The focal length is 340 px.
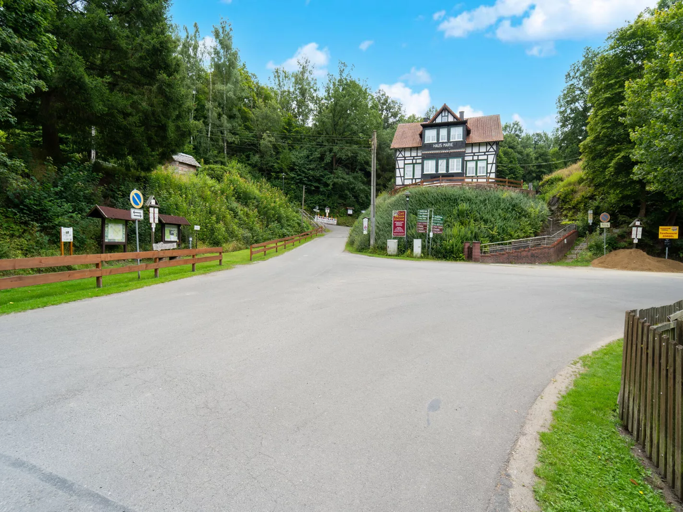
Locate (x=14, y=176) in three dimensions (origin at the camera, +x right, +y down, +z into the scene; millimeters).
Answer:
(-13916, -3420, 15056)

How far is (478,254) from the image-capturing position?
22860mm

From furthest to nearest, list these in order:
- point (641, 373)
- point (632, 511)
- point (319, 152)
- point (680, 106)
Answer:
point (319, 152) → point (680, 106) → point (641, 373) → point (632, 511)

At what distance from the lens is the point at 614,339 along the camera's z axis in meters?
6.26

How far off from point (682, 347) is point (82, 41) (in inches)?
918

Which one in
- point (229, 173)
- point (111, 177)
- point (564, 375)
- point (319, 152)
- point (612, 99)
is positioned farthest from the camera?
point (319, 152)

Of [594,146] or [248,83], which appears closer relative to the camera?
[594,146]

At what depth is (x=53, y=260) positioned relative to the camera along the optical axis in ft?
28.5

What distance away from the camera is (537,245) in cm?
2373

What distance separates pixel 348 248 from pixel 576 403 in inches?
1052

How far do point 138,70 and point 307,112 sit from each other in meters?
51.6

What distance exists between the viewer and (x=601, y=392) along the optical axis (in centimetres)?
412

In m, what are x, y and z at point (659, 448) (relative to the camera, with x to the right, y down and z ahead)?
(2.79, 1.68, 2.87)

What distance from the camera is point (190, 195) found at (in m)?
26.8

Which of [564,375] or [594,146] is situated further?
[594,146]

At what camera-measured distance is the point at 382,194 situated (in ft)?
131

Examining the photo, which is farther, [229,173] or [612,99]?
[229,173]

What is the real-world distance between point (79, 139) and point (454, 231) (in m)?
23.4

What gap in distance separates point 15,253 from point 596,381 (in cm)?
1873

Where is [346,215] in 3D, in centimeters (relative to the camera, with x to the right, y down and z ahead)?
(102, -743, 6178)

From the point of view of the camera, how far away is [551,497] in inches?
96.3

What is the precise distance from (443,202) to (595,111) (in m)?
14.0

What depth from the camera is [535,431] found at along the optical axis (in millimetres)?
3304
